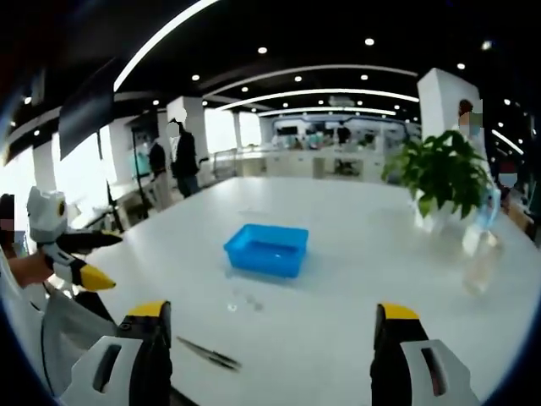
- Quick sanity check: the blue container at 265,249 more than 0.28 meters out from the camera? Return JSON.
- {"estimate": true}
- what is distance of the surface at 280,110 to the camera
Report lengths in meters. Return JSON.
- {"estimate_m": 4.4}
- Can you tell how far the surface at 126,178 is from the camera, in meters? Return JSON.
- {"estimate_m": 2.3}
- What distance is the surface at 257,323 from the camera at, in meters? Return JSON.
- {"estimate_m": 0.3}
